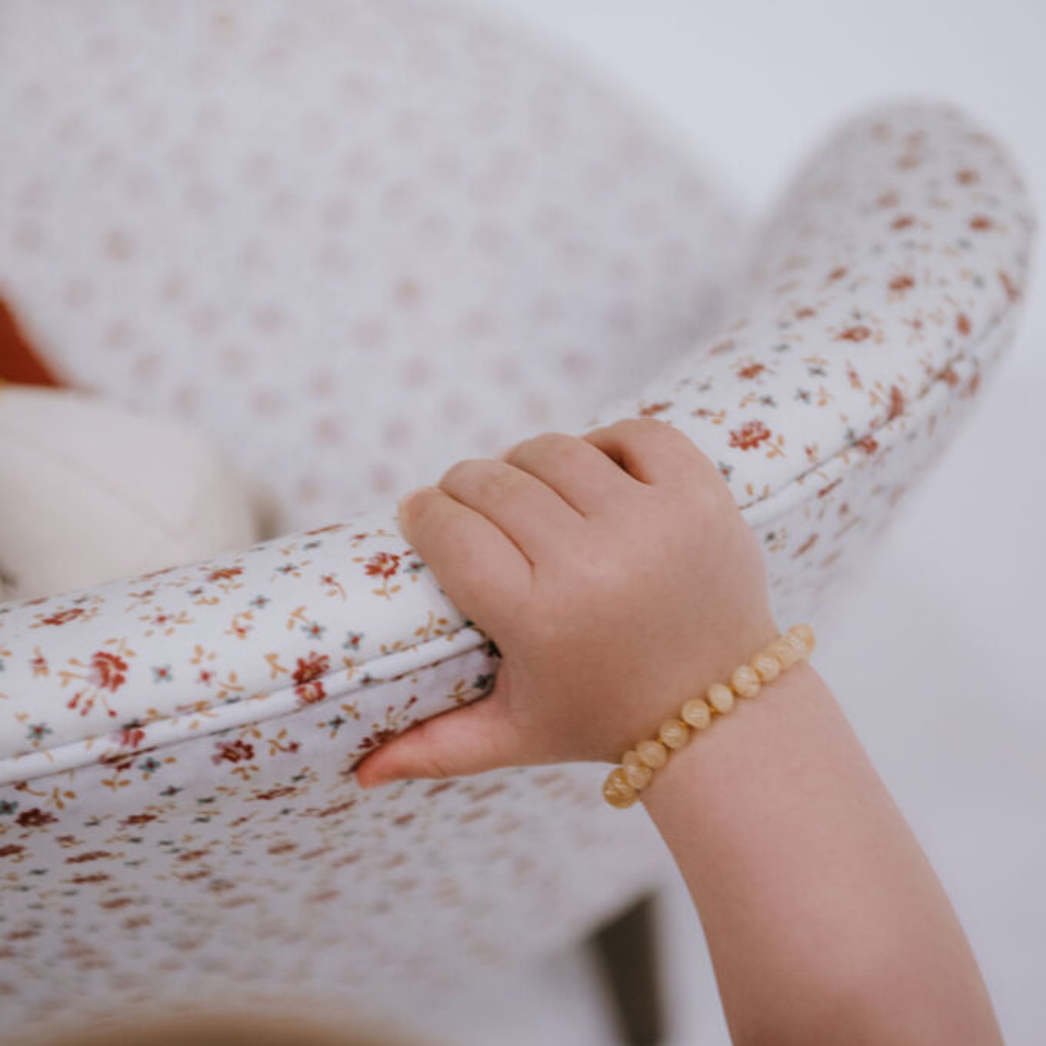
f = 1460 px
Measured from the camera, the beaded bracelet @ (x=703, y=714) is 236mm away.
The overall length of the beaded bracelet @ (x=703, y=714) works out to 44mm.
